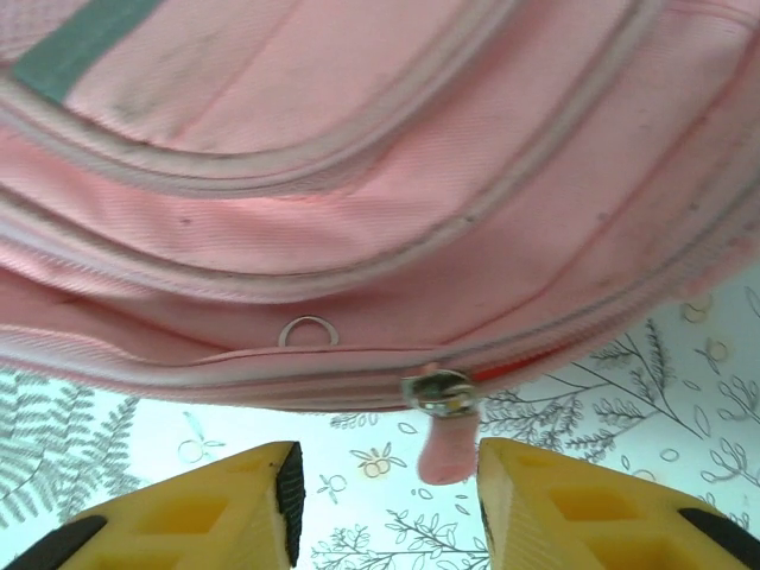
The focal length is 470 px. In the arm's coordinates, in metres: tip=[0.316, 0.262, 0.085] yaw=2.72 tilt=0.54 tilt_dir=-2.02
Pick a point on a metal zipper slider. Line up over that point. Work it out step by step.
Metal zipper slider: at (444, 394)
Spot straight below the gripper: (383, 407)
Gap right in the picture ≈ 0.013 m
Gap up in the picture ≈ 0.011 m
Picture right, in the arm's axes = (cos(yaw), sin(yaw)) = (cos(2.72), sin(2.72)) = (-0.912, 0.409)
Picture up, in the arm's axes = (-sin(yaw), cos(yaw)) = (-0.409, -0.912)
Move = gap right × picture right + gap up × picture up = 0.013 × (-0.912, 0.409) + 0.011 × (-0.409, -0.912) = (-0.016, -0.005) m
Target = tip + move = (0.316, 0.262) + (-0.016, -0.005) = (0.300, 0.257) m
Distance to move = √((-0.016)² + (-0.005)²) = 0.017 m
Lined up before the move (within 0.02 m)? 0.017 < 0.02, so yes
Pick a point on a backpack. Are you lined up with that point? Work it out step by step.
Backpack: at (280, 204)
Spot straight below the gripper: (383, 407)
Gap right in the picture ≈ -0.025 m
Gap up in the picture ≈ 0.056 m
Picture right, in the arm's axes = (cos(yaw), sin(yaw)) = (cos(2.72), sin(2.72)) = (-0.912, 0.409)
Picture up, in the arm's axes = (-sin(yaw), cos(yaw)) = (-0.409, -0.912)
Move = gap right × picture right + gap up × picture up = -0.025 × (-0.912, 0.409) + 0.056 × (-0.409, -0.912) = (0.000, -0.061) m
Target = tip + move = (0.316, 0.262) + (0.000, -0.061) = (0.316, 0.201) m
Distance to move = √(0.000² + (-0.061)²) = 0.061 m
Lined up (within 0.02 m)? 0.061 ≥ 0.02, so no
